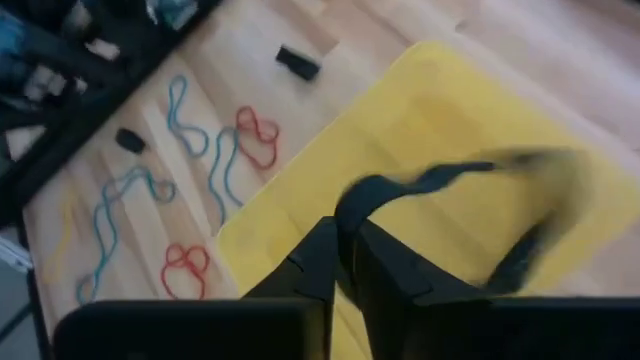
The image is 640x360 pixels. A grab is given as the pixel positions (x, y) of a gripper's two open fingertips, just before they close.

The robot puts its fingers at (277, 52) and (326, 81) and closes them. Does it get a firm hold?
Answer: Yes

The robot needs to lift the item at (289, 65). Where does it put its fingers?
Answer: [[290, 81], [309, 52]]

